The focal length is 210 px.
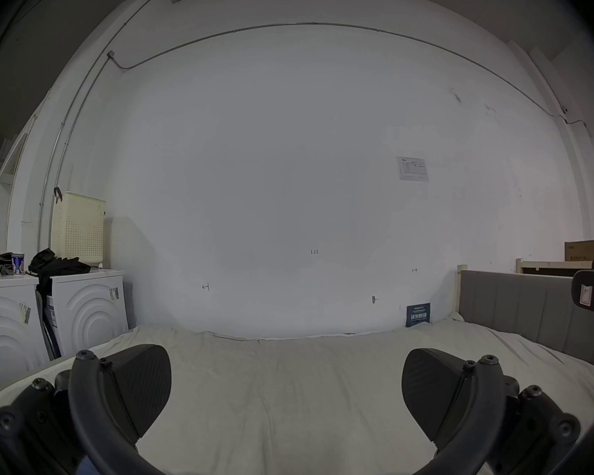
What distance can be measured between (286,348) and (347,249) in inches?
24.47

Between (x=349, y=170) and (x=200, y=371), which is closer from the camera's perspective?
(x=200, y=371)

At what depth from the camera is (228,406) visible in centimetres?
43.7

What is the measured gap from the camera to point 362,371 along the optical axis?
2.067 ft

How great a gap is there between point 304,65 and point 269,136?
0.73 meters

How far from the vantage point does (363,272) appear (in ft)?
3.71

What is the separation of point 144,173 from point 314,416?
5.630 ft

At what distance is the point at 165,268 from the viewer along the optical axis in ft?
3.79

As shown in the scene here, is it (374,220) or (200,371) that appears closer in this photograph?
(200,371)

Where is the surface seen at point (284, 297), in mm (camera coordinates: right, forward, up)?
(-71, 1120, -332)

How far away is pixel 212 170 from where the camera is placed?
1199mm

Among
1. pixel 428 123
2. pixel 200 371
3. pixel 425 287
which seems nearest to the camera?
pixel 200 371

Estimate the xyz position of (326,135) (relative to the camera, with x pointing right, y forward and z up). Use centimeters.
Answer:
(19.0, 120.5, 64.9)

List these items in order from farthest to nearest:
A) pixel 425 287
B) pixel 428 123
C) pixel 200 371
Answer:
pixel 428 123 > pixel 425 287 > pixel 200 371

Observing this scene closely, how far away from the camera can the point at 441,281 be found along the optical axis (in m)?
1.11

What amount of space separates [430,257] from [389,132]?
85.7 cm

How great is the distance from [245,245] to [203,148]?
73.2cm

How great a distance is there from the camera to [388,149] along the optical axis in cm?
119.2

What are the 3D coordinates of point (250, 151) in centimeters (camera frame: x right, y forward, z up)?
(-28.5, 120.4, 54.3)

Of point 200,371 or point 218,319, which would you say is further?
point 218,319

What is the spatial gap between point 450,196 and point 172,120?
209.5cm

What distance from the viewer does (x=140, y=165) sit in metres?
1.22

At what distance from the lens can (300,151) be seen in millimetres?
1198
